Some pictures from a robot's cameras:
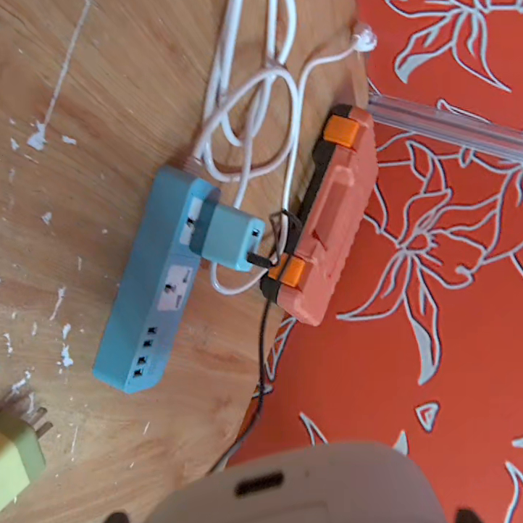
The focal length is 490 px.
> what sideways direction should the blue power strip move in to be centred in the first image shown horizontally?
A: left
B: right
B
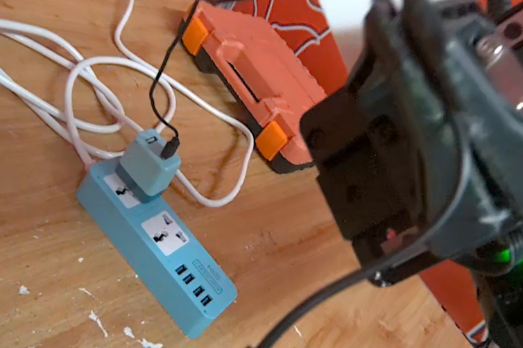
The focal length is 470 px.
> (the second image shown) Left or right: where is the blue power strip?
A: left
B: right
A
